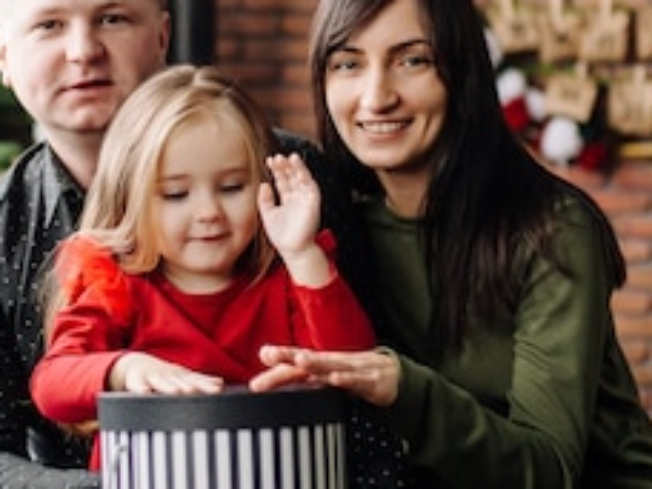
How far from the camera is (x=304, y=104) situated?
5.10 meters

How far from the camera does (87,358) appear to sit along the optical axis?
1806mm

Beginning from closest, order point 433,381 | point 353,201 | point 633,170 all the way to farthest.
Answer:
point 433,381 < point 353,201 < point 633,170

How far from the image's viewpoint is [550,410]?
198 cm

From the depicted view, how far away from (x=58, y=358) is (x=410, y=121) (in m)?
0.55

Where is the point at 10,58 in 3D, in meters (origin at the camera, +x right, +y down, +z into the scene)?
(-0.41, -0.24, 2.20)

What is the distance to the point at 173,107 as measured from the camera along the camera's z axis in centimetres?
190

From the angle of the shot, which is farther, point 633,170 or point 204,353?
point 633,170

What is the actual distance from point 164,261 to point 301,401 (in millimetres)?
365

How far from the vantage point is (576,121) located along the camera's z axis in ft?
16.6

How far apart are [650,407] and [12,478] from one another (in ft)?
11.3

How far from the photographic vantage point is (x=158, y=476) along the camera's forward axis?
1.66m

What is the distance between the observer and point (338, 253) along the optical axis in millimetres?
2119

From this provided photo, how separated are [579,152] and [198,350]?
10.8 feet

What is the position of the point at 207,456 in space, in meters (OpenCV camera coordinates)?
(-0.11, 0.20, 1.65)

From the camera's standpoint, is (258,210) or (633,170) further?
(633,170)

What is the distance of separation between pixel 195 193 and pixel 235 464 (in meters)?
0.37

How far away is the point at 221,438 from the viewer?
1.65 m

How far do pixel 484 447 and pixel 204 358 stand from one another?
1.05 feet

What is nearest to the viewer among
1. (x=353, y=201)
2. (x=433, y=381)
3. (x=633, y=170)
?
(x=433, y=381)

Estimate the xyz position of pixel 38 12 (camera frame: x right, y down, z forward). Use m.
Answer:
(-0.36, -0.29, 2.14)

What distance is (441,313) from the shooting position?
2112 millimetres
